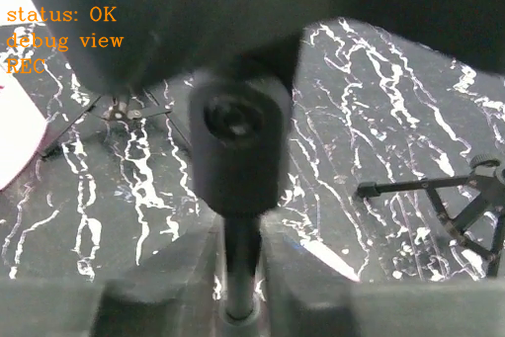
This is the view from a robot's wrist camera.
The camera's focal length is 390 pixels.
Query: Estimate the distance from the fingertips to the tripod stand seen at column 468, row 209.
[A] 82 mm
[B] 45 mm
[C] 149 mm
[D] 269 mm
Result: [D] 269 mm
